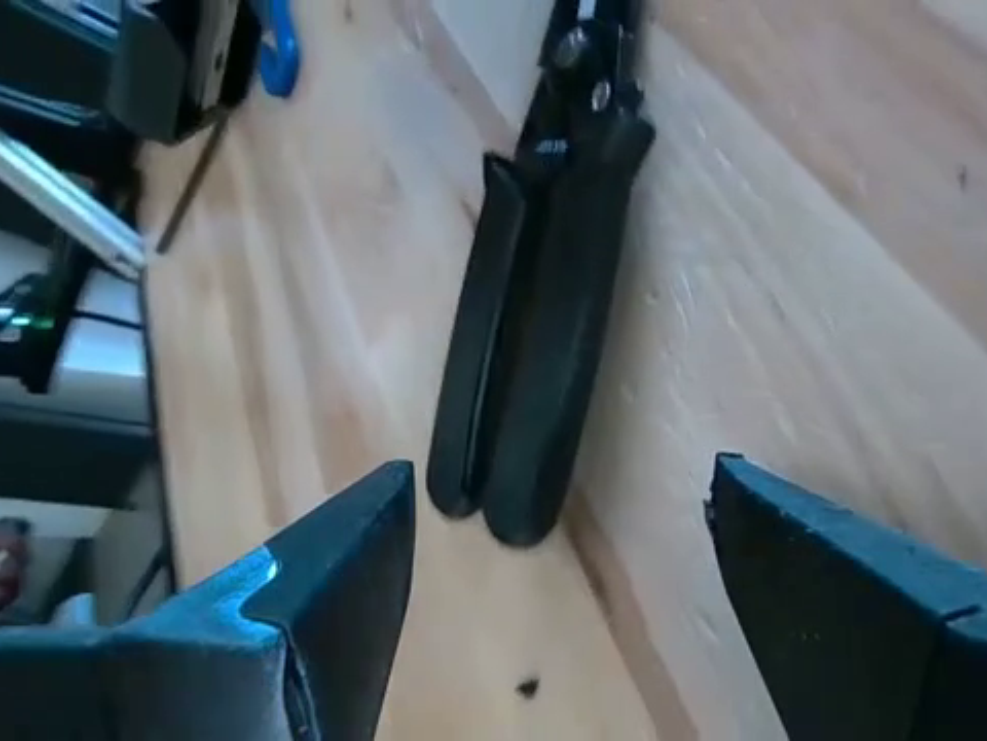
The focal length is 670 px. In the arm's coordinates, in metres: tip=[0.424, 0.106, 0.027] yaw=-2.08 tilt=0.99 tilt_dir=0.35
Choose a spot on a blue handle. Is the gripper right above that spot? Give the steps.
Blue handle: pixel (278, 58)
Where the gripper would land: (690, 492)
Error right in the image: about -0.192 m
Error up in the image: about 0.200 m
Image right, in the arm's axes = (cos(yaw), sin(yaw)) = (cos(-2.08), sin(-2.08)) = (-0.487, -0.873)
Image up, in the arm's axes = (-sin(yaw), cos(yaw)) = (0.873, -0.487)
Move = error right * image right + error up * image up = -0.192 * (-0.487, -0.873) + 0.200 * (0.873, -0.487) = (0.268, 0.070) m
New position = tip + move = (0.424, 0.106) + (0.268, 0.070) = (0.692, 0.176) m
Length of the move = sqrt(0.268^2 + 0.070^2) = 0.277 m
Lined up (within 0.02 m)? 0.277 >= 0.02, so no
